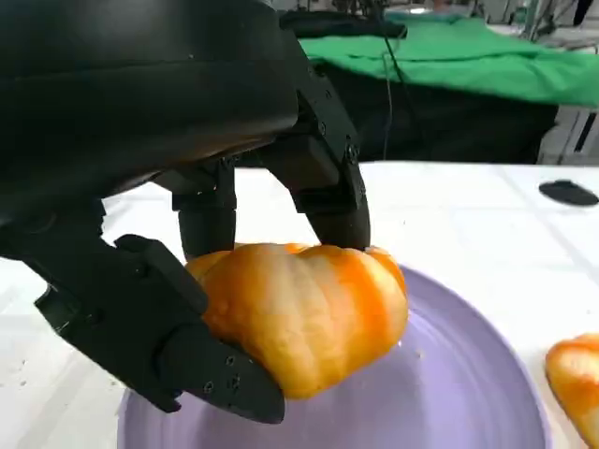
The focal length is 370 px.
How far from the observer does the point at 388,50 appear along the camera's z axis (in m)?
0.642

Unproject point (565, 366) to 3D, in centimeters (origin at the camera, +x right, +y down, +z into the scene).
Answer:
(13.8, 7.4, 19.2)

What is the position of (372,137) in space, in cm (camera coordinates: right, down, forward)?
(11.9, -15.5, 64.2)

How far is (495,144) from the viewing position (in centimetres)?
63.6

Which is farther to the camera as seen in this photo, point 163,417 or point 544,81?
point 544,81

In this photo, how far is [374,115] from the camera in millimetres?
626

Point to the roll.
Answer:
[299,312]

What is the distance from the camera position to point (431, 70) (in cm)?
58.9

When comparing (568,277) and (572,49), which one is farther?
(572,49)

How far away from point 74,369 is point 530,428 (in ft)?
0.791

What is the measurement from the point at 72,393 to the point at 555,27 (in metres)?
1.490

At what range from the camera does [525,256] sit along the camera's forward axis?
0.312 m

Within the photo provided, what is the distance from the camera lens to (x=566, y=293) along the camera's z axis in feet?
0.898

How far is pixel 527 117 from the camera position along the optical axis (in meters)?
0.609

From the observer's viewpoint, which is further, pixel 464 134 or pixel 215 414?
pixel 464 134

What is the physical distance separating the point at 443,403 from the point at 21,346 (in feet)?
0.825

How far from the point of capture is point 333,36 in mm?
827

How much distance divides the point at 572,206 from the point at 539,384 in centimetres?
26.4
